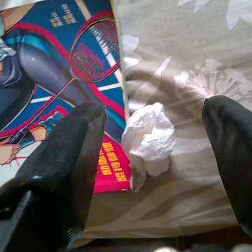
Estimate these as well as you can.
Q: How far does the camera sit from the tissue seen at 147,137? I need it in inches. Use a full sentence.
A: The range from the camera to the tissue seen at 147,137 is 5.0 inches.
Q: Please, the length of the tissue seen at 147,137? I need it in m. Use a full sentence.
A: Based on the photo, the length of the tissue seen at 147,137 is estimated at 0.046 meters.
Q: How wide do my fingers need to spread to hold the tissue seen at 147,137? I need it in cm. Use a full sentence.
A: The tissue seen at 147,137 measures 3.0 centimeters across.
